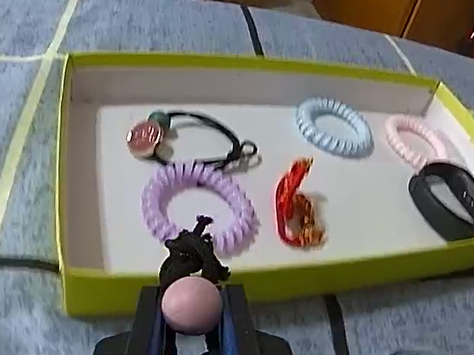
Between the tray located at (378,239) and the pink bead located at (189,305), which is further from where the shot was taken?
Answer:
tray
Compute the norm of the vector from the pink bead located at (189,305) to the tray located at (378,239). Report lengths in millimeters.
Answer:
159
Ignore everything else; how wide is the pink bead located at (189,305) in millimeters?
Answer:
14
